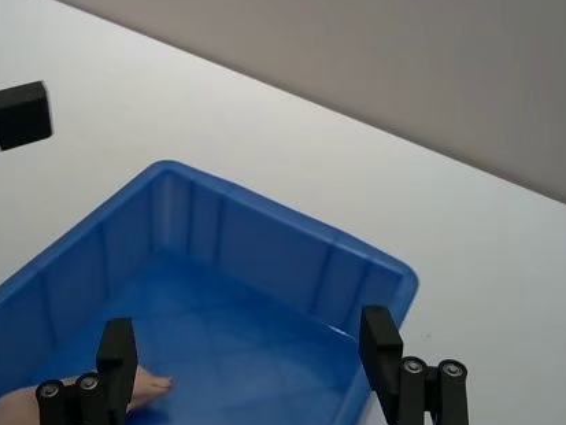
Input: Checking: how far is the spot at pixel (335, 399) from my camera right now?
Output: 31.7 centimeters
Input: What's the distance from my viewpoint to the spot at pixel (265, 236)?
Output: 33.4 centimeters
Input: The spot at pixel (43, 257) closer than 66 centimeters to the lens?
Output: yep
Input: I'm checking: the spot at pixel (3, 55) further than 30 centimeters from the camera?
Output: yep
